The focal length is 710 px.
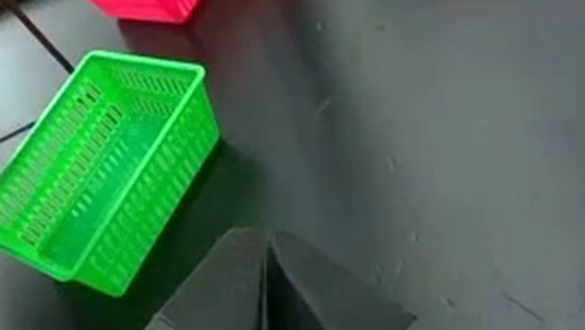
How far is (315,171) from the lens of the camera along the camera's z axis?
48.5 cm

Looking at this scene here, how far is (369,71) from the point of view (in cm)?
52.4

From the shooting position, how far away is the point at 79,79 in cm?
52.0

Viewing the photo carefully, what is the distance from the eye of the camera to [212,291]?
8.0 centimetres

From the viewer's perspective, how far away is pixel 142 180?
0.452 metres

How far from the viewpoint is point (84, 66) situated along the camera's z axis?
52.3cm

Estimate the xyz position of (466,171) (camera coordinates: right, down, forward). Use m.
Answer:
(0.103, 0.003, 0.447)

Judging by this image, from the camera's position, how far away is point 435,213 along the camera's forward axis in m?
0.438

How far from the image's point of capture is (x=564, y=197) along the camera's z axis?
0.417 m

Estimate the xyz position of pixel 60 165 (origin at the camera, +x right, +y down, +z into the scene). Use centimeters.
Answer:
(-17.4, 0.0, 51.1)

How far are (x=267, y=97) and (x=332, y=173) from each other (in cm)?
9.8

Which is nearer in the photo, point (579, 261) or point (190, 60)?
point (579, 261)

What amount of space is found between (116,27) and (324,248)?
35.7 cm

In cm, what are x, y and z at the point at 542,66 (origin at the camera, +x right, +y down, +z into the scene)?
(15.8, -6.4, 47.5)

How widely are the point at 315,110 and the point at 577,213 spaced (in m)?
0.187

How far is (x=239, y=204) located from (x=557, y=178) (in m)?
0.198

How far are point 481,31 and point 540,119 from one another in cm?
8.7

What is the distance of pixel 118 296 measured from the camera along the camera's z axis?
0.474 m

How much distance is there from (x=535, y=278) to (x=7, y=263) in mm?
375

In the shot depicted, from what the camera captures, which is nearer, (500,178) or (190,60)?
(500,178)
